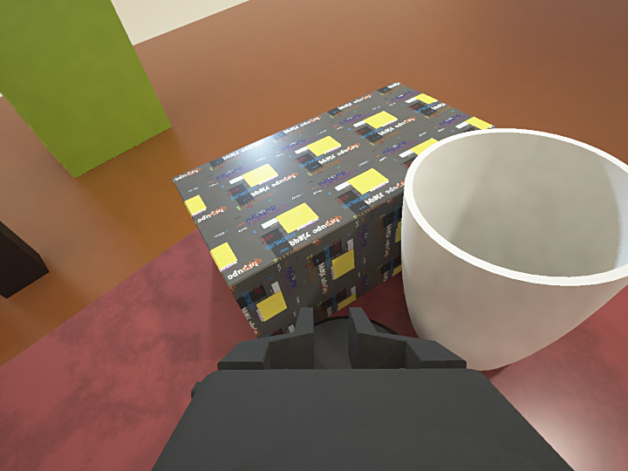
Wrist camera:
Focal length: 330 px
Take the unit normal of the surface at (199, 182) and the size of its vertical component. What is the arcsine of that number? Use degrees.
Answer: 90
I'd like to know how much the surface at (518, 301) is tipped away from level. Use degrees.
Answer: 89
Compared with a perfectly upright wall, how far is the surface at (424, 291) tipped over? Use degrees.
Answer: 4
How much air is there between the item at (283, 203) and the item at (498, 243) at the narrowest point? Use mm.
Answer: 5
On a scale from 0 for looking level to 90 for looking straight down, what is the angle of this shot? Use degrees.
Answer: 48
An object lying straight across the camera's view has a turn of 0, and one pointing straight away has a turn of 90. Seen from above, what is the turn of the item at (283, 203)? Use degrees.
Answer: 32
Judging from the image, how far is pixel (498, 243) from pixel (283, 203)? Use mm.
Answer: 146
